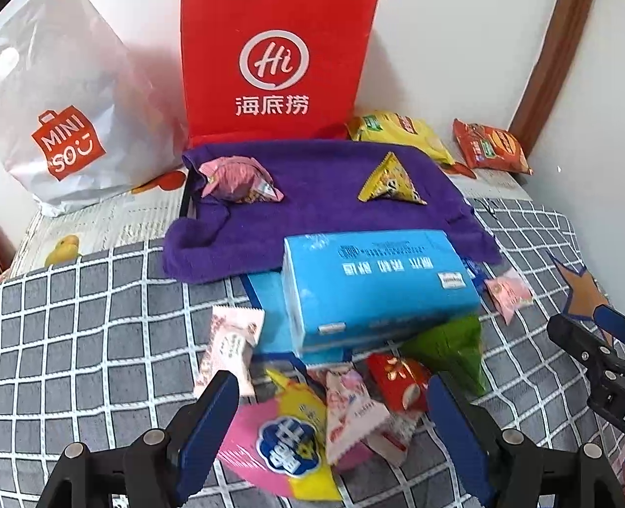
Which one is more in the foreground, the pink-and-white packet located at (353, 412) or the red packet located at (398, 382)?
pink-and-white packet
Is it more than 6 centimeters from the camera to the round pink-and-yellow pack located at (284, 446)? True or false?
True.
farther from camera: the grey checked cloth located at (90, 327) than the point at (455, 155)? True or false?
False.
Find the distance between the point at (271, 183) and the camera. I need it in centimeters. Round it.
36
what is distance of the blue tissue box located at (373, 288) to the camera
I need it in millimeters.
222
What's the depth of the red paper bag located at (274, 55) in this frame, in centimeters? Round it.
32
